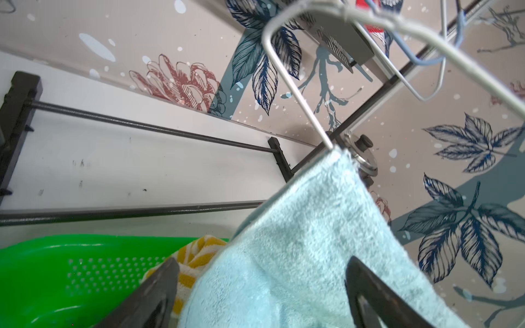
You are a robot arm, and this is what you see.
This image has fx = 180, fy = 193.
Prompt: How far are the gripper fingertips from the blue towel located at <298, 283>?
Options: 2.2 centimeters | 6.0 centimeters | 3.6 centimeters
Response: 6.0 centimeters

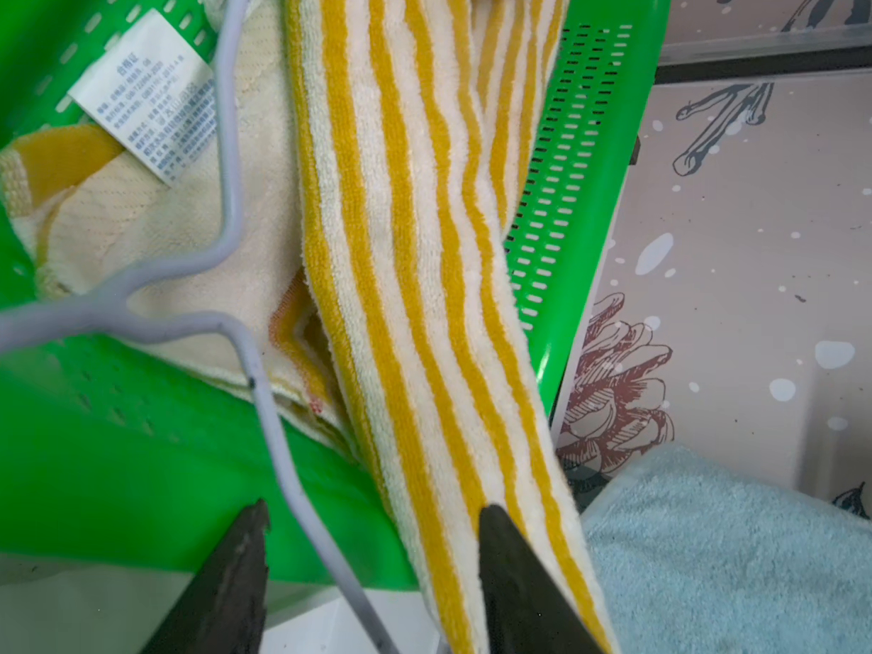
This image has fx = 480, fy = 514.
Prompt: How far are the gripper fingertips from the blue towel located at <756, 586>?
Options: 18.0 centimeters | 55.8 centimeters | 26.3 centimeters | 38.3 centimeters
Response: 38.3 centimeters

